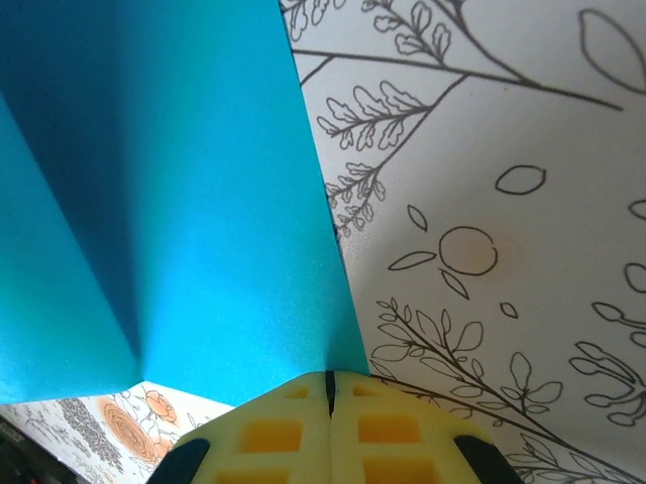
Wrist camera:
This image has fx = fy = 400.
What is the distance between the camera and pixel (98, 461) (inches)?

Roughly 10.0 in

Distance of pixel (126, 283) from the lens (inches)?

Roughly 4.8 in

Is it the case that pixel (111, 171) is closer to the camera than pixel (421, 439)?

No

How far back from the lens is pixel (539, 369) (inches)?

Roughly 2.6 in

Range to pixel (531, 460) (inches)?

Roughly 2.9 in

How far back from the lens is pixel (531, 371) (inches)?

Roughly 2.6 in

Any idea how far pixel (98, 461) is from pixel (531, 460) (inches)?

Roughly 11.0 in

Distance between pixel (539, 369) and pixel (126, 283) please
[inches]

Roughly 4.4 in

